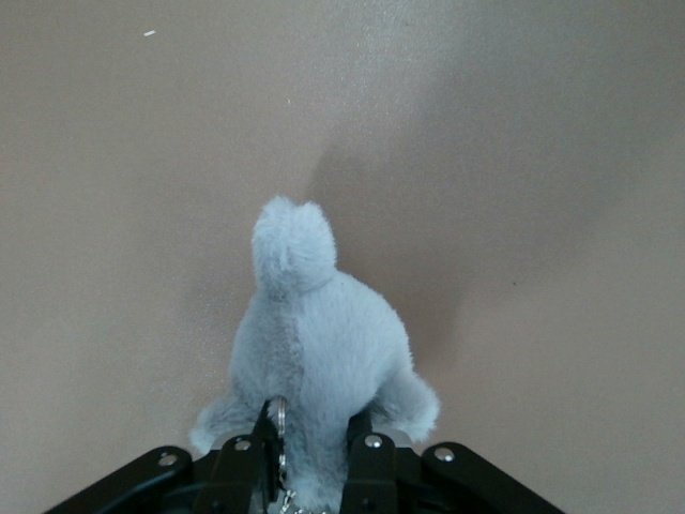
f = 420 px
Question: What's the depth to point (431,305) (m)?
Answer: Its depth is about 0.194m.

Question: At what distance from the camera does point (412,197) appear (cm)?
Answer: I'd say 18.5cm.

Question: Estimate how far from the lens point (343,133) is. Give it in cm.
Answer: About 18.0cm from the camera.

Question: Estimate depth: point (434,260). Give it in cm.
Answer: It's roughly 19.0cm from the lens.

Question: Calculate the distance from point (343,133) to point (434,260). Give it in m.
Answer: Straight line: 0.070m.

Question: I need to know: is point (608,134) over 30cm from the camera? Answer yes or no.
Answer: no

